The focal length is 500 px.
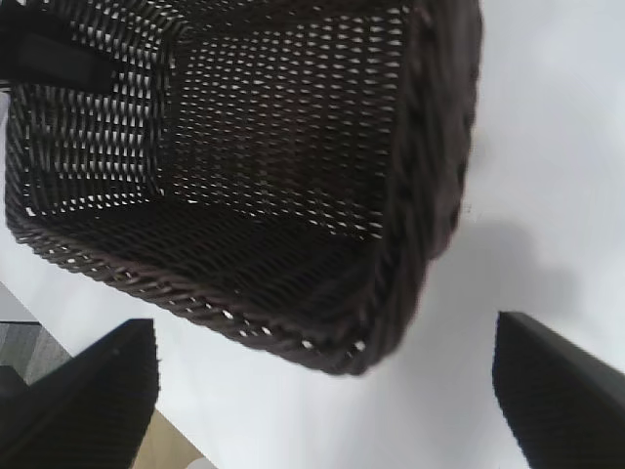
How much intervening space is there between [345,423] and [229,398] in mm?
97

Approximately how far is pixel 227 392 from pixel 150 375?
0.27 meters

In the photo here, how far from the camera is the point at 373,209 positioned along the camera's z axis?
1.069 ft

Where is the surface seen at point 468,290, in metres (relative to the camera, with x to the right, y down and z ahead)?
(0.088, 0.039, 0.290)

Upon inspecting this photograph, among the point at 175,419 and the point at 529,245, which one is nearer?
the point at 529,245

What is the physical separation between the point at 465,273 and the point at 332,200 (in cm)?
10.0

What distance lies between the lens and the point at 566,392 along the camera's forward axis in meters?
0.09

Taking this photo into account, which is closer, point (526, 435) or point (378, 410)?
point (526, 435)

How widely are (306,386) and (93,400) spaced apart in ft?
0.84

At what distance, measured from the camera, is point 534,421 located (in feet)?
0.34

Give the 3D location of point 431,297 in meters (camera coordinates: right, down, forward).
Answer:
(0.069, 0.044, 0.301)

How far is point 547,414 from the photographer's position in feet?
0.32

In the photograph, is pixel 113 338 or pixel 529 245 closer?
pixel 113 338

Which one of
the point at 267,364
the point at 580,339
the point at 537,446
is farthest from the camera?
the point at 267,364

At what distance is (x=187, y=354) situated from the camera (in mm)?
396

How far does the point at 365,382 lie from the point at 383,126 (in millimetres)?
164

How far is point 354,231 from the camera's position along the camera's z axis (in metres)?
0.33

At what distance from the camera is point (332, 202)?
1.116 feet

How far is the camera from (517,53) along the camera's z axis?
0.31 m

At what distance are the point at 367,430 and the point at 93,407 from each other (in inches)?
9.47

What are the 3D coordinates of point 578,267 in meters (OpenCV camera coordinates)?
(0.137, 0.023, 0.264)

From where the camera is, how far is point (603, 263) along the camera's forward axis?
10.20 inches

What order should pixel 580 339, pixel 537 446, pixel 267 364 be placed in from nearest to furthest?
1. pixel 537 446
2. pixel 580 339
3. pixel 267 364
